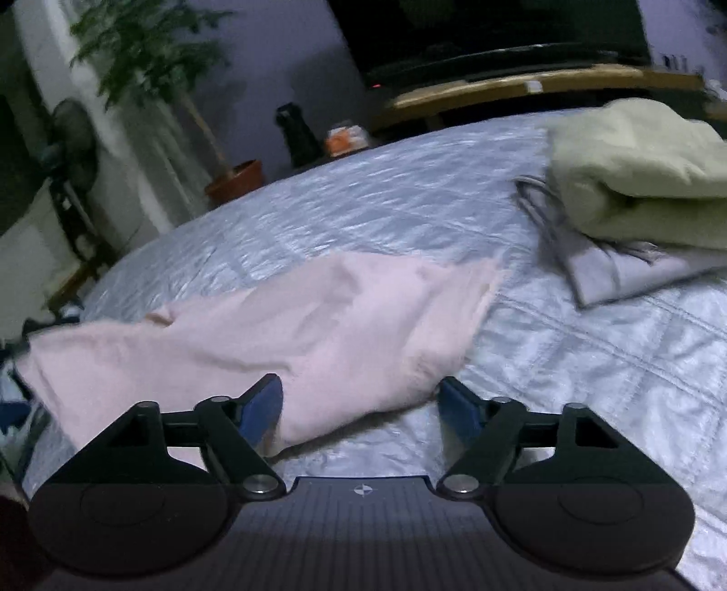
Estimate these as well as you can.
How far is the folded green garment seen at (636, 173) from me, looking through this camera? (Unit: m) -> 0.128
How much more remote from the camera is pixel (579, 73) than the silver quilted bed cover seen at (591, 364)? (Unit: m) -> 0.514
Pixel (192, 422) — depth? (Unit: m) -> 0.083
Tell me the distance from the viewpoint to pixel (383, 439). (Unit: m) -> 0.158
